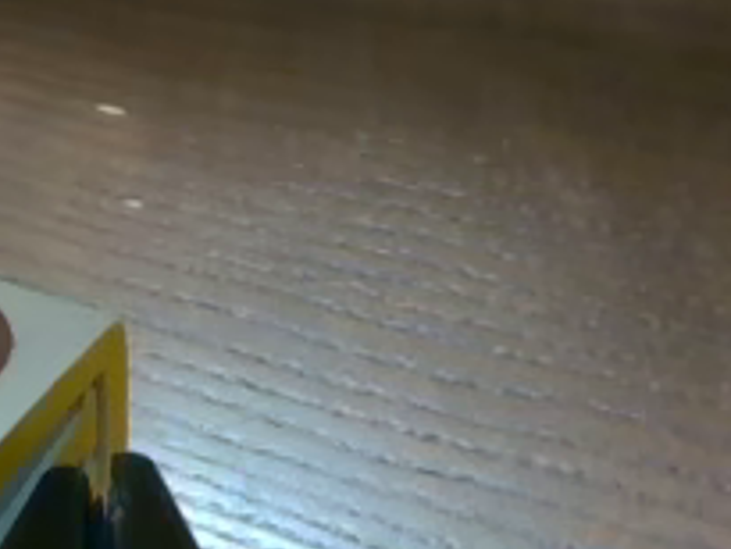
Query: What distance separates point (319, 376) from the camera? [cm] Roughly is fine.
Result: The camera is 20 cm from point (319, 376).
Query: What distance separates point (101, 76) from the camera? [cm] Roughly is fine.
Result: The camera is 21 cm from point (101, 76).
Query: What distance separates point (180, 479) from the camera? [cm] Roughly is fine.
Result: The camera is 21 cm from point (180, 479).
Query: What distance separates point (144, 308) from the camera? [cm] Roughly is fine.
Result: The camera is 21 cm from point (144, 308).
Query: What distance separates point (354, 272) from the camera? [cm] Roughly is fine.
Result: The camera is 20 cm from point (354, 272).
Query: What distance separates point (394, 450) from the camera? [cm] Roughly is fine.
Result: The camera is 20 cm from point (394, 450).
